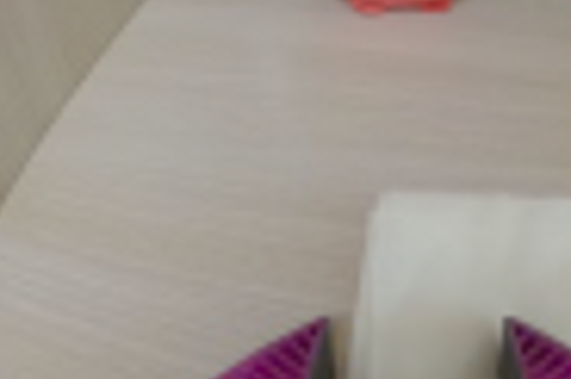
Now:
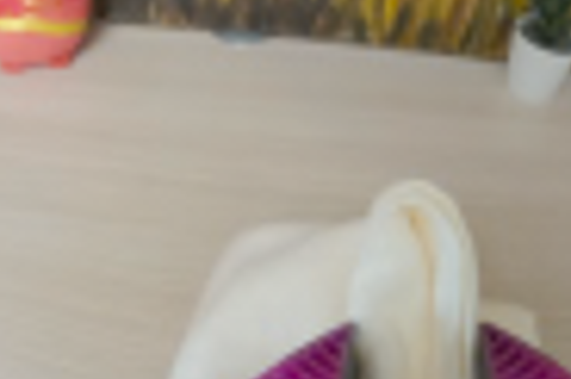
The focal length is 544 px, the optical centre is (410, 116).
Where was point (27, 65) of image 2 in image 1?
[393, 5]
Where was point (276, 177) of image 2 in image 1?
out of view
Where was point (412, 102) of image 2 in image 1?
out of view
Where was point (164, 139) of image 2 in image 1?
out of view
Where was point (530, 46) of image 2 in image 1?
out of view
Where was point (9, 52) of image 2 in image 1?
out of view
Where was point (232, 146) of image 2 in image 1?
out of view
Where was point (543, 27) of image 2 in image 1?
out of view
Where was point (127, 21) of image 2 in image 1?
out of view
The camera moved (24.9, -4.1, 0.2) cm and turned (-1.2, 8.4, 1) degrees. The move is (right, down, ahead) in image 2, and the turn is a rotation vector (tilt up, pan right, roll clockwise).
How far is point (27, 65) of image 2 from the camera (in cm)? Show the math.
Same point in image 1: (393, 5)
Lens distortion: too large to triangulate
Depth ≈ 35.7 cm
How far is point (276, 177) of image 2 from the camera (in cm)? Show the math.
Same point in image 1: out of view, so can't triangulate
Depth ≈ 34.2 cm
